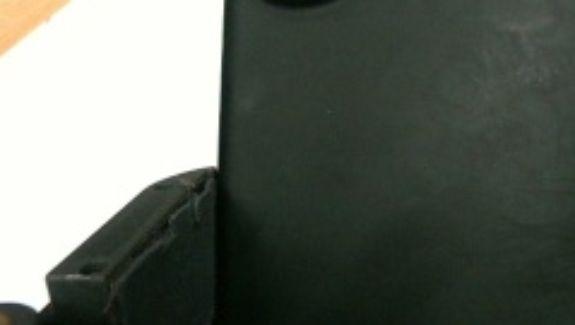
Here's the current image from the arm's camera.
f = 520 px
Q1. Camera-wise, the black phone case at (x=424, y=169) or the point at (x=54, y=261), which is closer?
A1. the black phone case at (x=424, y=169)

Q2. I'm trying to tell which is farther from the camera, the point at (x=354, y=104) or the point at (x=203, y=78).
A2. Farther: the point at (x=203, y=78)

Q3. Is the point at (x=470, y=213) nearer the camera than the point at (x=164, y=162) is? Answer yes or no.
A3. yes

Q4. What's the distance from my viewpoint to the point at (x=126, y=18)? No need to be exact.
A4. The camera is 0.32 metres from the point at (x=126, y=18).

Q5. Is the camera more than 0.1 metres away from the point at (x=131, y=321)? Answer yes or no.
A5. no

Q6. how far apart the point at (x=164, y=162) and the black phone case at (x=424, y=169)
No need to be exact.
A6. It comes to 0.20 metres.

